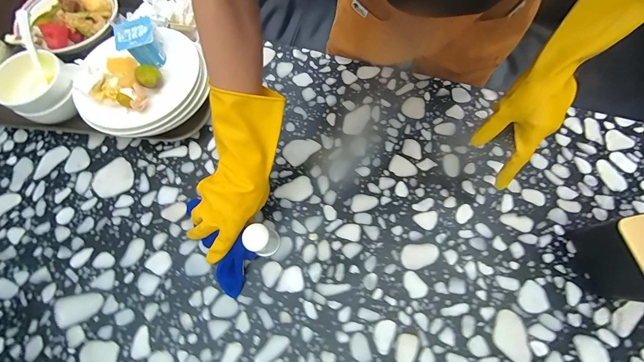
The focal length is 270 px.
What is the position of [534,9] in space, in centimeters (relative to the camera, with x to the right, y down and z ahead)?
(37.1, -30.0, 47.4)

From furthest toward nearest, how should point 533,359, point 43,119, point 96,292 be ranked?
point 43,119, point 96,292, point 533,359

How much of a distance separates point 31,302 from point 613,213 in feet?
3.067

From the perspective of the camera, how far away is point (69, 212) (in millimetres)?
471

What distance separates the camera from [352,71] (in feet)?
1.814

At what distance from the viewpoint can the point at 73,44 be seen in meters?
0.511

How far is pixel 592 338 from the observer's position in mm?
383

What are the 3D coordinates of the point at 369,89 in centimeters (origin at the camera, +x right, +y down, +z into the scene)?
(9.4, -18.0, 53.3)

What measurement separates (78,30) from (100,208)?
34.1cm

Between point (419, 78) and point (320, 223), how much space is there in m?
0.356

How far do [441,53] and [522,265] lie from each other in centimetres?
38.3

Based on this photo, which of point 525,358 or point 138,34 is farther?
point 138,34

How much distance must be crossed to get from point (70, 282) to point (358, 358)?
46.4cm

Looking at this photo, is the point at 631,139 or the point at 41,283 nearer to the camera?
the point at 41,283

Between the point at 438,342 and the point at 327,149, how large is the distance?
0.346 m

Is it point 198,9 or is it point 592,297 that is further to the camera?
point 592,297

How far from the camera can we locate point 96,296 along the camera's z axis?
0.420 meters

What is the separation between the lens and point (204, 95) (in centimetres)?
49.6

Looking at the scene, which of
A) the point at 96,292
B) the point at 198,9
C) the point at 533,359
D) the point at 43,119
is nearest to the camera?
the point at 198,9

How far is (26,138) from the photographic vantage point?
52.1 cm

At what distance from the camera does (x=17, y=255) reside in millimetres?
447

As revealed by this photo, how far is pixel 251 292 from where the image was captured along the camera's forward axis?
41.8 centimetres

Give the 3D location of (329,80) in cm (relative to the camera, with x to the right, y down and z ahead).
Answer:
(1.5, -20.7, 55.5)
